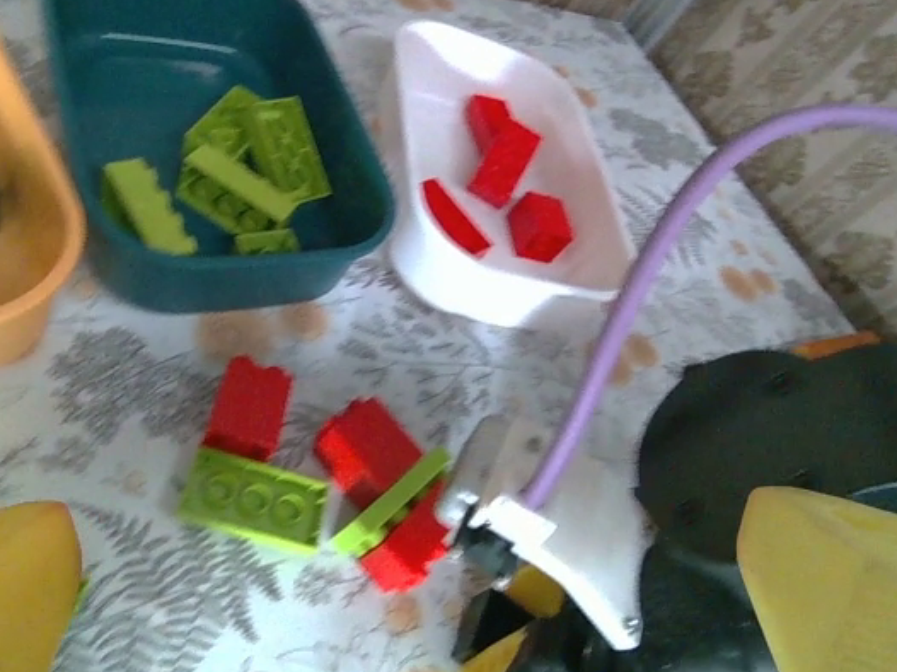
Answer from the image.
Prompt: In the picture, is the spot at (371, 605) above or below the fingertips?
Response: below

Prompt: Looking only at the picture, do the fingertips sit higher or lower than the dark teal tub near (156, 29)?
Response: lower

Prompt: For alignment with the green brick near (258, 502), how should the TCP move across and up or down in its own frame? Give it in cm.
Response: left: 6.4 / down: 14.7

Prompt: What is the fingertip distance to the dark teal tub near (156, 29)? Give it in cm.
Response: 43.9

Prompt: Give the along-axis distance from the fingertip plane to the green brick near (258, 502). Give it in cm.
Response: 15.7

